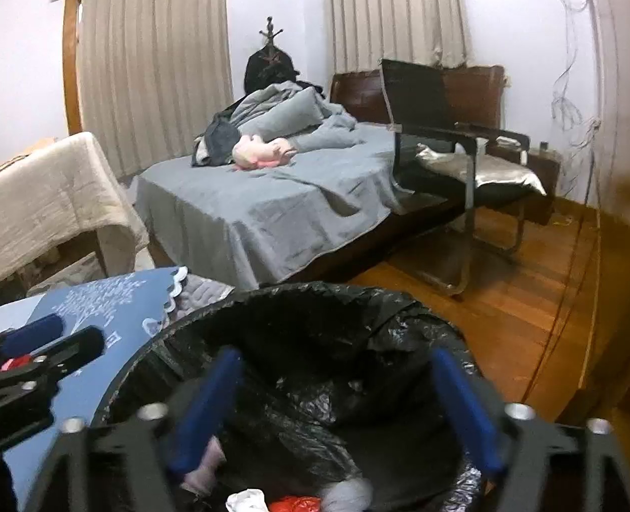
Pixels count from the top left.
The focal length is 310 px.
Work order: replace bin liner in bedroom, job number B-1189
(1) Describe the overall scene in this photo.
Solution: The photo shows a bedroom with a grey-covered bed, drawn curtains and a black chair with armrests. In the foreground, gripper jaws are above a bin lined with a black plastic bag that holds a few small items.
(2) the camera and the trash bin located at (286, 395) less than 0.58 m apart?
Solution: yes
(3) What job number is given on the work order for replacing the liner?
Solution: The job number is B-1189.
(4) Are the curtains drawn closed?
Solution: Yes, the curtains are drawn closed.
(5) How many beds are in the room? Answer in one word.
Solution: One
